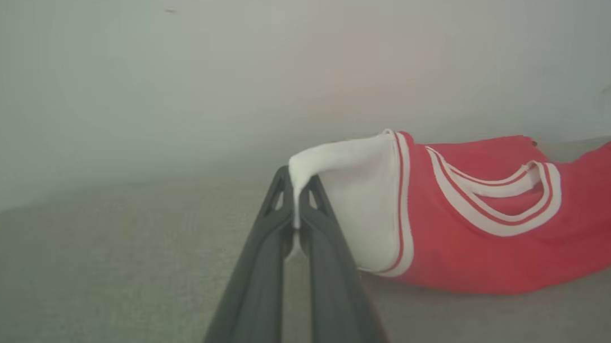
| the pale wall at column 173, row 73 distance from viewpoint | 37.7cm |
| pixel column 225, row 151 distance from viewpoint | 46.7cm |
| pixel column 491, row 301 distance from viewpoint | 21.3cm |
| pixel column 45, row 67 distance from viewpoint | 34.7cm |
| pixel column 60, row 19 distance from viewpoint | 31.6cm |
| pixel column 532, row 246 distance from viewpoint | 24.6cm |
